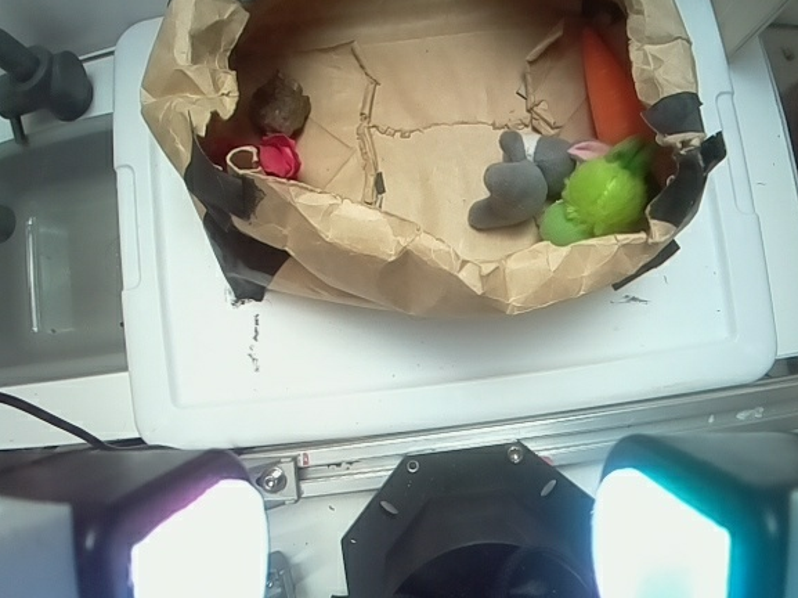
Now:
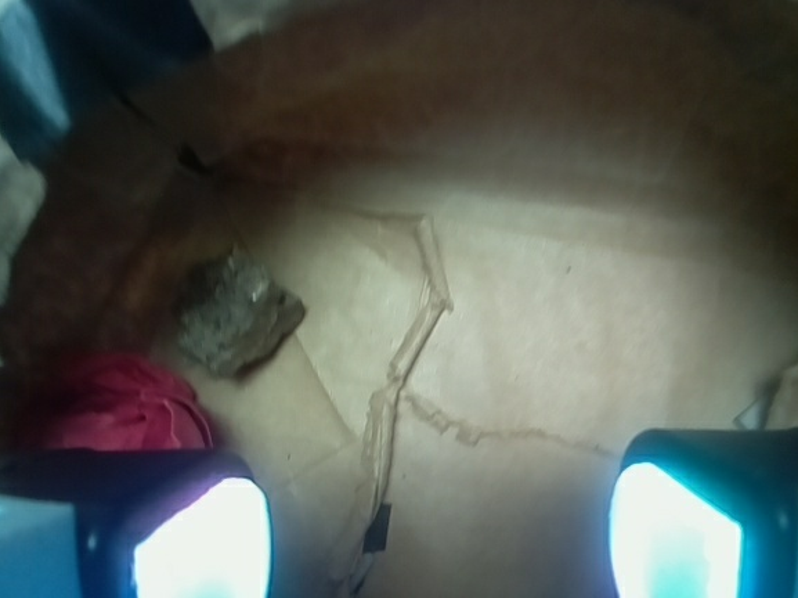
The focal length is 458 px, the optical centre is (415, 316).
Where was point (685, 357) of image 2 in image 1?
[487, 73]
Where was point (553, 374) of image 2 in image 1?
[434, 97]
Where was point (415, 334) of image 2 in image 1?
[367, 99]
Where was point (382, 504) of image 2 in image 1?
[377, 172]
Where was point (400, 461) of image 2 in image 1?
[379, 153]
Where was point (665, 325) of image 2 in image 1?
[476, 62]
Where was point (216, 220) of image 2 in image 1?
[248, 76]
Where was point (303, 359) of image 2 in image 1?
[318, 126]
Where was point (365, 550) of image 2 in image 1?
[377, 193]
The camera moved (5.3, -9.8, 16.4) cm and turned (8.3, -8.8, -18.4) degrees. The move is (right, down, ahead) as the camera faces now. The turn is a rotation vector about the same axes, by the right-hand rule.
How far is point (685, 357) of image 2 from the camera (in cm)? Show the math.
Same point in image 1: (487, 73)
Lens distortion: small
With the camera's turn undone = (487, 73) rotated by (-8.3, 8.8, 18.4) degrees = (617, 187)
Shift in y = 187 − 357 = -170 px
Pixels from centre = 187 − 316 = -129 px
Depth = (focal length × move down − pixels from centre × move ahead) ÷ shift = (458 × (-9.8) − (-129) × 16.4) ÷ (-170) = (-4488.4 − (-2115.6)) ÷ (-170) = -2372.8 ÷ (-170) = 14.0 cm
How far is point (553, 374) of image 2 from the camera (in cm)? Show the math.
Same point in image 1: (434, 97)
Lens distortion: small
With the camera's turn undone = (434, 97) rotated by (-8.3, 8.8, 18.4) degrees = (558, 195)
Shift in y = 195 − 374 = -179 px
Pixels from centre = 195 − 316 = -121 px
Depth = (focal length × move down − pixels from centre × move ahead) ÷ shift = (458 × (-9.8) − (-121) × 16.4) ÷ (-179) = (-4488.4 − (-1984.4)) ÷ (-179) = -2504 ÷ (-179) = 14.0 cm
